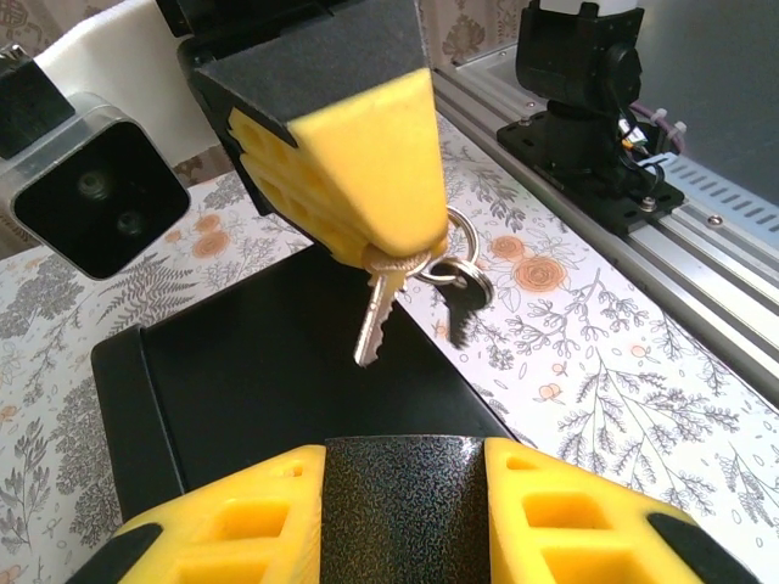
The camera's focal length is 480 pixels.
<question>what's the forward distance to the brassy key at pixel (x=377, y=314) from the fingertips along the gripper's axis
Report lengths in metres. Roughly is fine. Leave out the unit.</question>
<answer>0.03</answer>
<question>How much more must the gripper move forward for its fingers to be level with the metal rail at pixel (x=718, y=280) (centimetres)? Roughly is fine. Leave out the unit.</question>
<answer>24</answer>
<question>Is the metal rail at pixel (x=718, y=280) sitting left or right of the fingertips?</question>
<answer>right</answer>
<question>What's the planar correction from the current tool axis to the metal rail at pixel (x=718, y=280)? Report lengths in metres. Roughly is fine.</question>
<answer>right: 0.23, down: 0.07</answer>
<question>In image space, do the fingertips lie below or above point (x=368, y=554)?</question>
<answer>above</answer>
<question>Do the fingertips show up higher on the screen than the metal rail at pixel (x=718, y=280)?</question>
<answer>no</answer>
